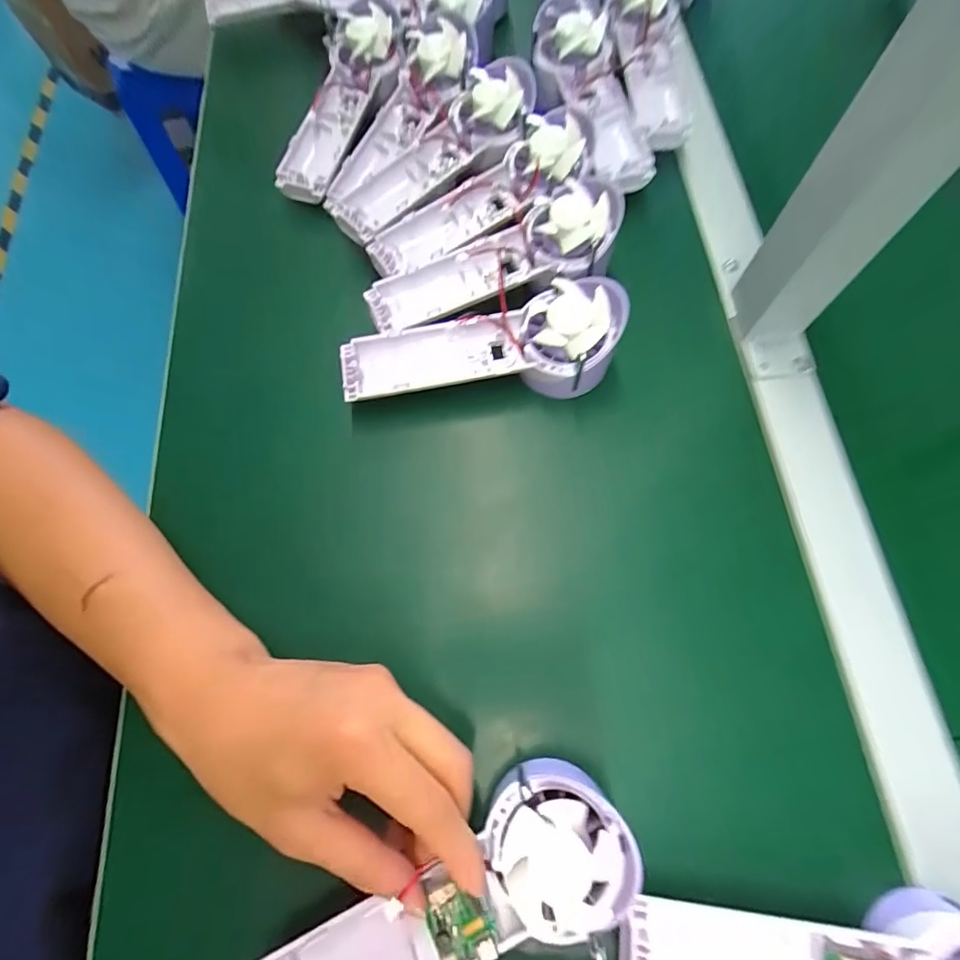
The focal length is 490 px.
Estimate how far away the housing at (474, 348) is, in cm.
31.5
